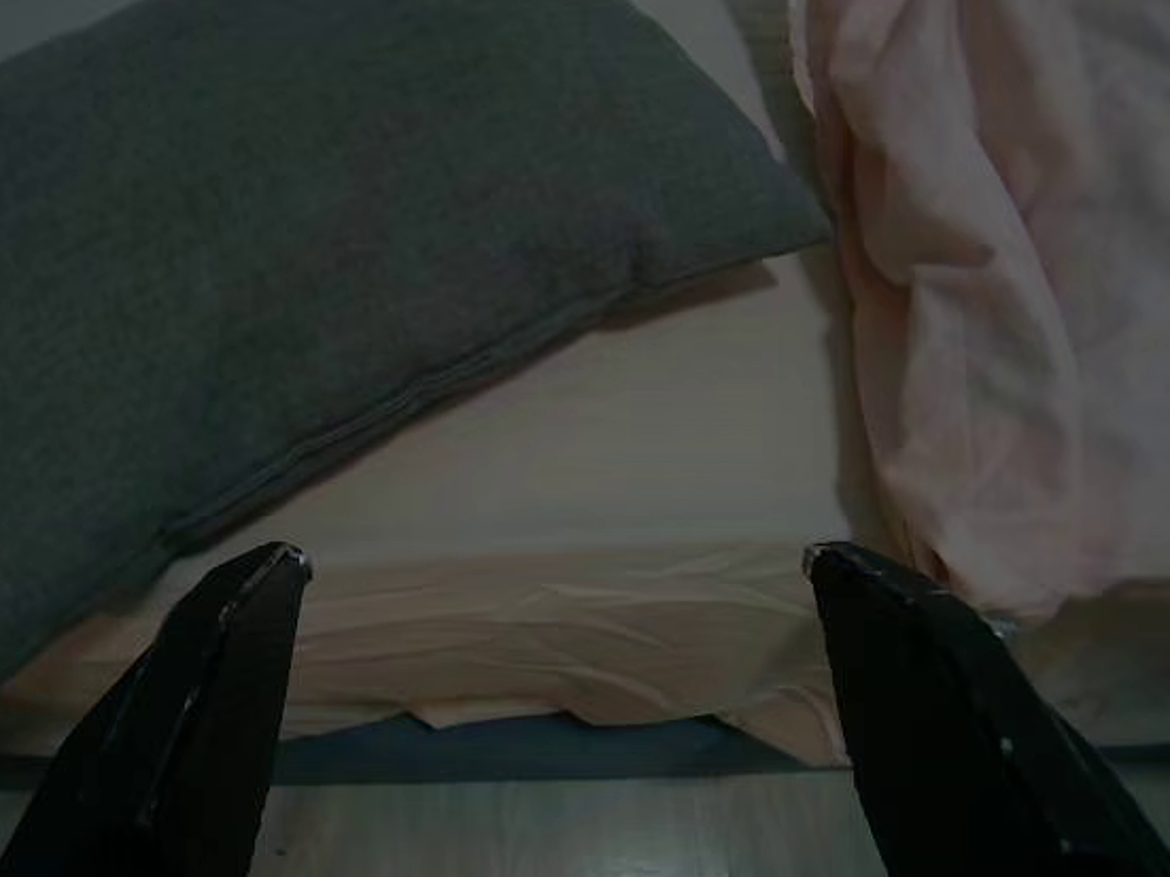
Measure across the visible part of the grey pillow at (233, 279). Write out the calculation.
Physical size ≈ 21.8 cm
Edges: (94, 26), (335, 463)
Size in pixels = √((335 − 94)² + (463 − 26)²) = 499 px
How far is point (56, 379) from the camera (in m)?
0.30
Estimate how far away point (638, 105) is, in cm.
34.6
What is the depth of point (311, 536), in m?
0.36
